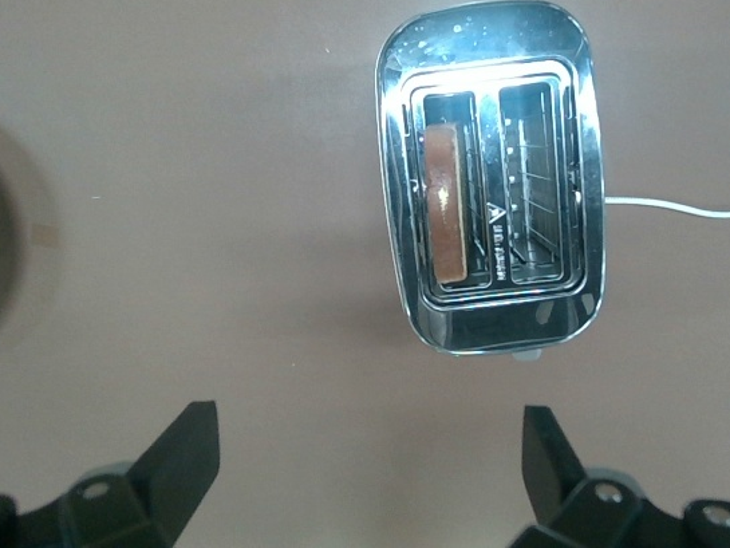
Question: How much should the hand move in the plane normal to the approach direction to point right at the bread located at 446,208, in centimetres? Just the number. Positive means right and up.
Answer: 3.5, 5.4

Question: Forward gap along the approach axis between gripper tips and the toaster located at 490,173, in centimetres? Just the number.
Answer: 21.0

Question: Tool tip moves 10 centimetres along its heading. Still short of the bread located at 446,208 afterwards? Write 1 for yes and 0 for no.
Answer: 1

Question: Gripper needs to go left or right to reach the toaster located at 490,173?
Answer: right

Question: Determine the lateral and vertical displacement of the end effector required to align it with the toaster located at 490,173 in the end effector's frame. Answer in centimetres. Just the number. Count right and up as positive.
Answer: 6.9, 7.5

